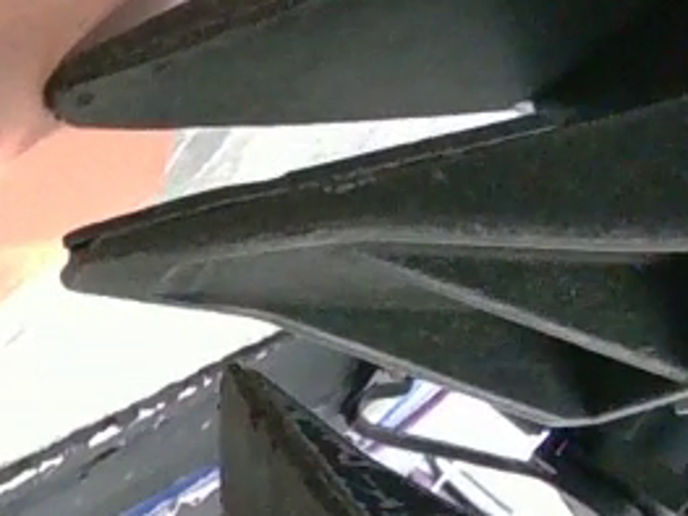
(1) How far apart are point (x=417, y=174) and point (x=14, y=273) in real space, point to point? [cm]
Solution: The distance separating point (x=417, y=174) and point (x=14, y=273) is roughly 7.6 centimeters.
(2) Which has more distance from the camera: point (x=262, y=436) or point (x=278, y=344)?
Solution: Of the two, point (x=278, y=344) and point (x=262, y=436), the farther is point (x=278, y=344).
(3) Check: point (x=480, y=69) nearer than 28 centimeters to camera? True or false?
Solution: true
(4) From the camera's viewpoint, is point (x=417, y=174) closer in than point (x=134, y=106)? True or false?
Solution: true
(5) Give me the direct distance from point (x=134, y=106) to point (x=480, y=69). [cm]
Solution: The direct distance between point (x=134, y=106) and point (x=480, y=69) works out to 4.8 centimeters.
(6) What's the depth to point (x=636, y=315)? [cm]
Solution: From the look of it, point (x=636, y=315) is 15.4 centimeters from the camera.
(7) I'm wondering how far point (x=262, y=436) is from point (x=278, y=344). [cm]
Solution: The direct distance between point (x=278, y=344) and point (x=262, y=436) works out to 27.7 centimeters.
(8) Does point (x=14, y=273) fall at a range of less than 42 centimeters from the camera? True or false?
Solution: true
